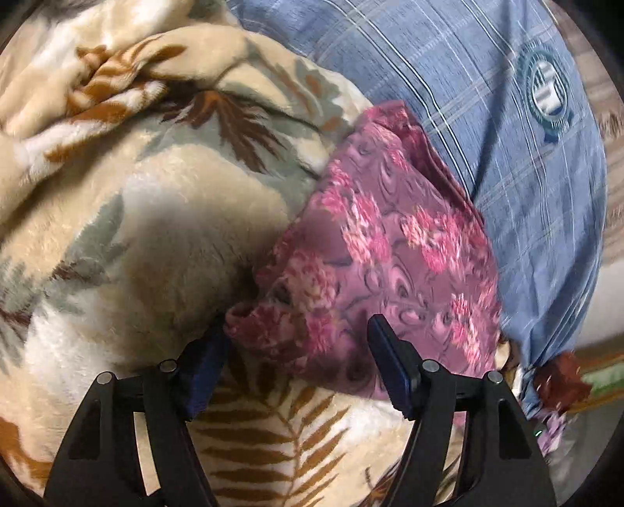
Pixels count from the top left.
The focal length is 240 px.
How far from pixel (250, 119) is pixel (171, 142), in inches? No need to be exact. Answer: 2
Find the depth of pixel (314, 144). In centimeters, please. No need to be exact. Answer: 16
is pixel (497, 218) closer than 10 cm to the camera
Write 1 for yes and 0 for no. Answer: 0
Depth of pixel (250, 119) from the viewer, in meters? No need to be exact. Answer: 0.13
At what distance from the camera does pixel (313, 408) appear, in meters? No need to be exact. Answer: 0.12
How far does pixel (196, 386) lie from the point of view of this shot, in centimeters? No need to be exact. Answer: 6
